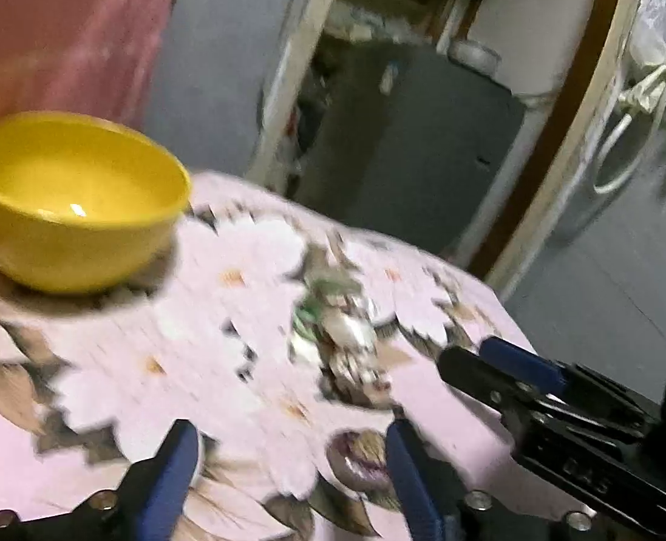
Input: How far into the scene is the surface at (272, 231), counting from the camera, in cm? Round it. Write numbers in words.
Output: Twenty-seven centimetres.
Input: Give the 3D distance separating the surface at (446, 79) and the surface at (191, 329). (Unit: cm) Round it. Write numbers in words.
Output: One hundred ten centimetres.
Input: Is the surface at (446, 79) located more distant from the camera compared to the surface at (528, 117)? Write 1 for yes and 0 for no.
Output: 0
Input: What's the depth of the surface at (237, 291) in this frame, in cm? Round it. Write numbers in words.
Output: Twenty-two centimetres.
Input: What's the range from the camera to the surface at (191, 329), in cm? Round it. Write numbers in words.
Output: Nineteen centimetres.
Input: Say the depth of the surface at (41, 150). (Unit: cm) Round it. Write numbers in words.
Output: Nineteen centimetres.
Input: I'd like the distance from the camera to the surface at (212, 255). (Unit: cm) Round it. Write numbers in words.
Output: Twenty-four centimetres.
